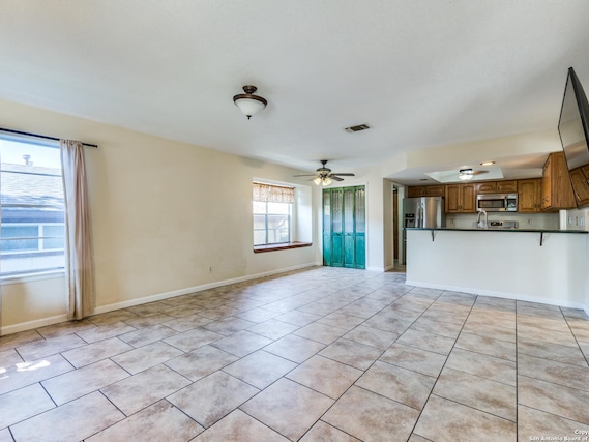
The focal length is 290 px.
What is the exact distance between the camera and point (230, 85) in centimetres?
282

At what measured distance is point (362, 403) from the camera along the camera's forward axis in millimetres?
1990

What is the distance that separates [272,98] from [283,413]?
2.89 metres

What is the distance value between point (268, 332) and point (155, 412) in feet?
4.91

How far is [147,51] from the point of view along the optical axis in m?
2.25

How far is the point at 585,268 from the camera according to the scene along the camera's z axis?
4108mm

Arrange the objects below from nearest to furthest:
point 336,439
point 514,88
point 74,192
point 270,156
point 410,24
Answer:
1. point 336,439
2. point 410,24
3. point 514,88
4. point 74,192
5. point 270,156

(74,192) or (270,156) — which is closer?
(74,192)

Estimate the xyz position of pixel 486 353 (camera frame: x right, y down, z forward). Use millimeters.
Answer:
(1799, 1248, 2758)

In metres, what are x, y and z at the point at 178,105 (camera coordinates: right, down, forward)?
(-1.36, -1.35, 3.31)

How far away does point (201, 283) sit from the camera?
17.0ft

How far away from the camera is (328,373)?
7.81ft

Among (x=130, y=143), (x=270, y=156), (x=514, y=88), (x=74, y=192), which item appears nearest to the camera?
(x=514, y=88)

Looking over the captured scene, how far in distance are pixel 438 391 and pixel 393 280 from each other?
4011mm

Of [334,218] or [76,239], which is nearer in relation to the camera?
[76,239]

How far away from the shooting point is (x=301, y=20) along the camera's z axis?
6.34ft

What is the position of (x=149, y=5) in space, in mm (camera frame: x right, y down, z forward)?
(-913, -1352, 1777)

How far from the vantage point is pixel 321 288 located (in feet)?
17.4

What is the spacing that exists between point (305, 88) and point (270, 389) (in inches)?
107

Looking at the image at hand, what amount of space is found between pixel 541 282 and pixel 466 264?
1.00m

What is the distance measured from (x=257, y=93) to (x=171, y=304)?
326cm

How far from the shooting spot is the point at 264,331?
3265mm

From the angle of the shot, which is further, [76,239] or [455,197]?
[455,197]
